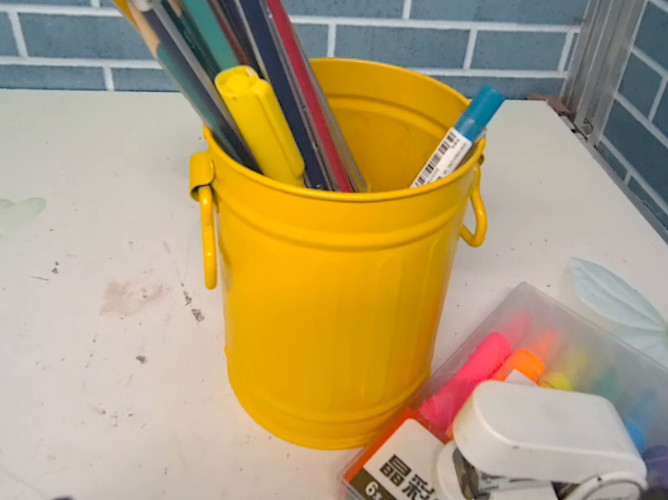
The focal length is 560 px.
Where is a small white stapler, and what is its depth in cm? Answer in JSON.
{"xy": [539, 461], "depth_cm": 17.0}
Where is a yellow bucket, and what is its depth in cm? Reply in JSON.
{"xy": [334, 265], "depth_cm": 16.8}
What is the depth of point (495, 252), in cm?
33.1
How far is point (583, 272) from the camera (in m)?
0.320
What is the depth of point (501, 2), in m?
0.448
